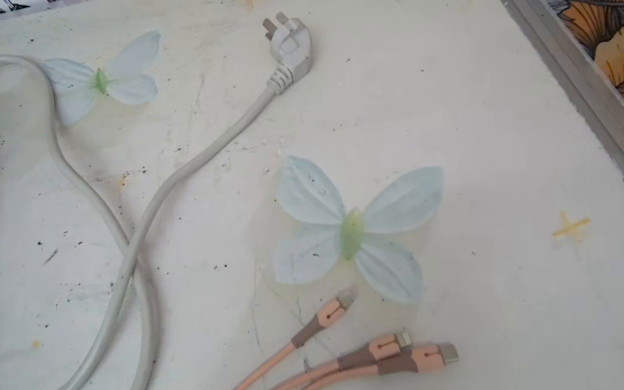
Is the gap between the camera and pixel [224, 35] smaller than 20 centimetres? nope
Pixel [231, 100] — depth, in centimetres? That's 29.7 centimetres.
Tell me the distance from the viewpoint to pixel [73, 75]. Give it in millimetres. Maybe 330 millimetres.
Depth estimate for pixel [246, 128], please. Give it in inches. 11.1 inches, roughly.
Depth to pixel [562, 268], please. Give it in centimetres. Pixel [562, 268] sits about 21.0 centimetres away.
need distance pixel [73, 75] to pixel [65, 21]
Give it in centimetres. Estimated: 7.7 centimetres.
